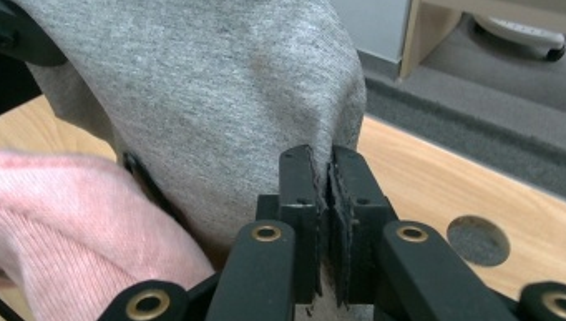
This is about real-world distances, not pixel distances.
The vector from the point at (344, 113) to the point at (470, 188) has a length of 27 cm.
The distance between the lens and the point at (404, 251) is 7 cm.
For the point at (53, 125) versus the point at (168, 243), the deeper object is the point at (53, 125).
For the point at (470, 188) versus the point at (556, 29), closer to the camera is the point at (470, 188).
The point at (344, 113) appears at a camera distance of 12 cm.
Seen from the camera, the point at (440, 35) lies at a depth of 158 cm.
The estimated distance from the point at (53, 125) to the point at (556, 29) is 128 cm.
